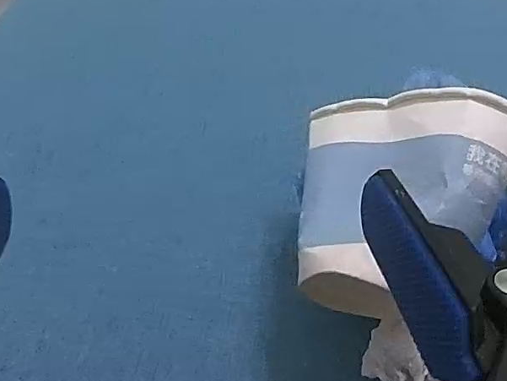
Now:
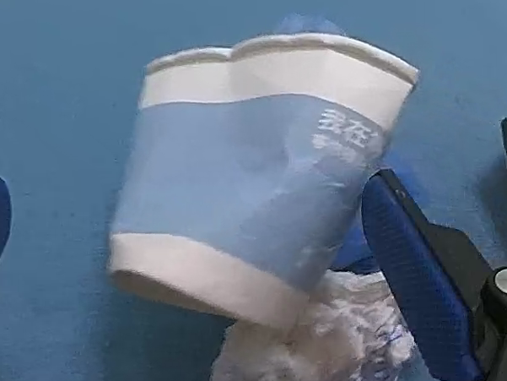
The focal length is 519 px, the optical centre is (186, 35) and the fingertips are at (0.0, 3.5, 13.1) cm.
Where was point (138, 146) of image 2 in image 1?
[311, 178]
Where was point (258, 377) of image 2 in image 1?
[406, 363]
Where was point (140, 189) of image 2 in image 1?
[318, 212]
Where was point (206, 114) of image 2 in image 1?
[372, 150]
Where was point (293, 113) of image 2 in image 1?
[446, 148]
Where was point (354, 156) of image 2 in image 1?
[491, 180]
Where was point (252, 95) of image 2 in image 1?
[411, 135]
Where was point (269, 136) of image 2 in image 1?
[429, 166]
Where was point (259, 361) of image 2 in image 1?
[406, 350]
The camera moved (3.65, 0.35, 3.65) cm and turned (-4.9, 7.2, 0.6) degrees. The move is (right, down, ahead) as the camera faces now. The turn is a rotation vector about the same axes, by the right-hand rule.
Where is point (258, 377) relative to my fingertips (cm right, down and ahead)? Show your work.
Match in image 1: (406, 363)
Lens distortion: too large to triangulate
Depth by eye ≈ 11.6 cm
Right of the camera ≈ 1.9 cm
Down from the camera ≈ 9.1 cm
Offset = (right, down, depth) - fingertips = (1.9, 9.1, 11.6) - (0.0, 3.5, 13.1) = (1.9, 5.6, -1.5) cm
Between the fingers? no
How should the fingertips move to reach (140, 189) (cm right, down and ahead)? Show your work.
Match in image 1: (318, 212)
Lens distortion: too large to triangulate
Depth by eye ≈ 12.5 cm
Right of the camera = (x - centre x) * depth / focal length = (140 - 186) * 12.5 / 519 = -1.1 cm
Down from the camera = (y - centre y) * depth / focal length = (189 - 35) * 12.5 / 519 = 3.7 cm
Offset = (right, down, depth) - fingertips = (-1.1, 3.7, 12.5) - (0.0, 3.5, 13.1) = (-1.1, 0.2, -0.6) cm
Between the fingers? yes
